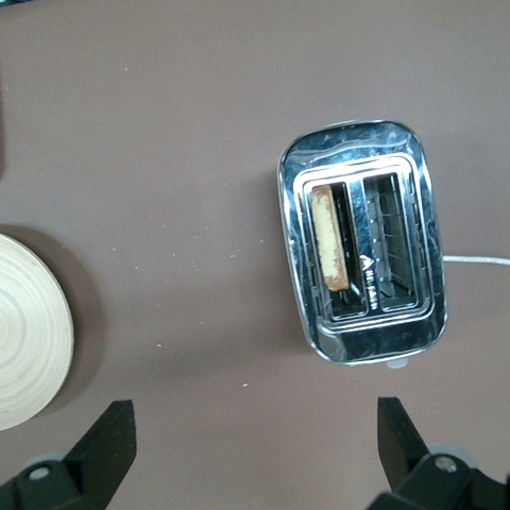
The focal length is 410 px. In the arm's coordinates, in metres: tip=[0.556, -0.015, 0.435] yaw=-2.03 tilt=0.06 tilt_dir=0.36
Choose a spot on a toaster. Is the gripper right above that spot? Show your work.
Toaster: at (356, 191)
Spot straight below the gripper: (287, 275)
Gap right in the picture ~ 0.075 m
Gap up in the picture ~ 0.105 m
Picture right, in the arm's axes = (cos(yaw), sin(yaw)) = (cos(-2.03), sin(-2.03)) = (-0.443, -0.896)
Picture up, in the arm's axes = (-sin(yaw), cos(yaw)) = (0.896, -0.443)
Move = gap right * picture right + gap up * picture up = 0.075 * (-0.443, -0.896) + 0.105 * (0.896, -0.443) = (0.061, -0.114) m
Target = tip + move = (0.556, -0.015) + (0.061, -0.114) = (0.617, -0.129) m
Distance to move = sqrt(0.061**2 + (-0.114)**2) = 0.129 m
Lined up (within 0.02 m)? 0.129 >= 0.02, so no
